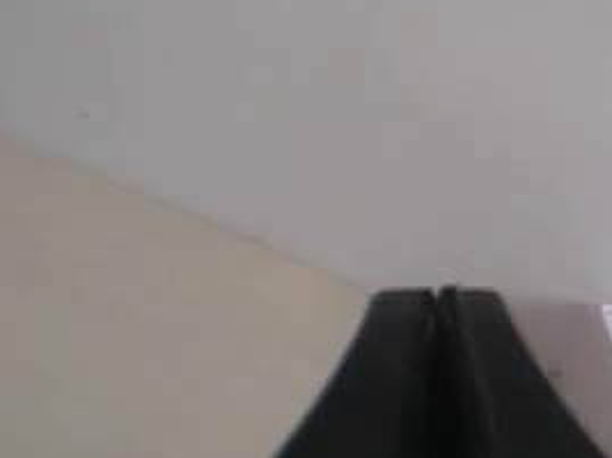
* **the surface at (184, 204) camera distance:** 70.4 cm.
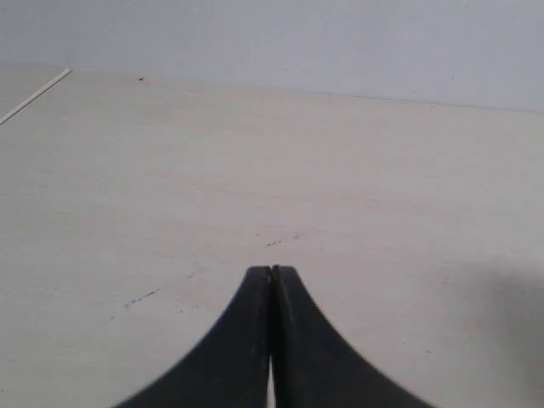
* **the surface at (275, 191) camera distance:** 44.0 cm.
